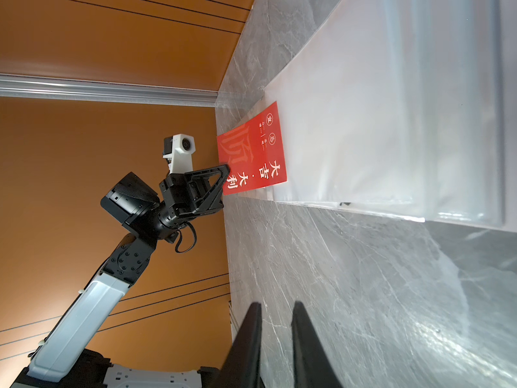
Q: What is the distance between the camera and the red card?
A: Somewhere near 31.3 centimeters.
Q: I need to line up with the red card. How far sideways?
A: 3.8 centimeters to the left, approximately.
